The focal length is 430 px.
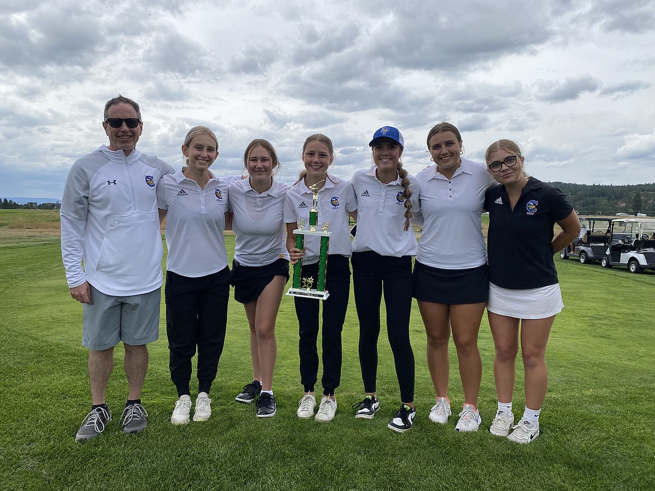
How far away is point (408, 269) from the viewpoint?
3177 mm

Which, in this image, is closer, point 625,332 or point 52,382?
point 52,382

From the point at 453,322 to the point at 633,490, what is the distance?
139 cm

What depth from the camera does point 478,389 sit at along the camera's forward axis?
3.27 meters

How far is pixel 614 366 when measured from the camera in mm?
4830

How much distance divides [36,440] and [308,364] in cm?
190

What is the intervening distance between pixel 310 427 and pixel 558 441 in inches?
68.4

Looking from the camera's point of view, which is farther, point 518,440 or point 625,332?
point 625,332

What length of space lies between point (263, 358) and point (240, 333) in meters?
2.46

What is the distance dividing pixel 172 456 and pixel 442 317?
207cm

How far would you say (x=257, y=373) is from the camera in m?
3.81

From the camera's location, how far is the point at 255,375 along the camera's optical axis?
150 inches

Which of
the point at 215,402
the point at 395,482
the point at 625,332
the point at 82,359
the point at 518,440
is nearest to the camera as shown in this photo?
the point at 395,482

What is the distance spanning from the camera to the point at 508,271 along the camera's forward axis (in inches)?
116

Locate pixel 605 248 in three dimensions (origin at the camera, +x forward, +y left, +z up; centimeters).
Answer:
(1785, -1163, -12)

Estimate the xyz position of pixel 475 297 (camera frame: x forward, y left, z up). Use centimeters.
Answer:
(307, -107, -37)

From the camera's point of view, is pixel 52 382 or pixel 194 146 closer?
pixel 194 146

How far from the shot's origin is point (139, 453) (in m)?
2.71

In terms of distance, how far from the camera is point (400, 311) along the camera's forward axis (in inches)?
126

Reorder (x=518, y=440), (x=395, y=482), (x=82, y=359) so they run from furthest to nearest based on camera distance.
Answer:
(x=82, y=359) → (x=518, y=440) → (x=395, y=482)

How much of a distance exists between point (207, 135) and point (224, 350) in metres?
2.83

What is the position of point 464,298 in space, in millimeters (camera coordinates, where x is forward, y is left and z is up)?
(3077, -990, -380)

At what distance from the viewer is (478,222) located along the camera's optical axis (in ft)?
10.3
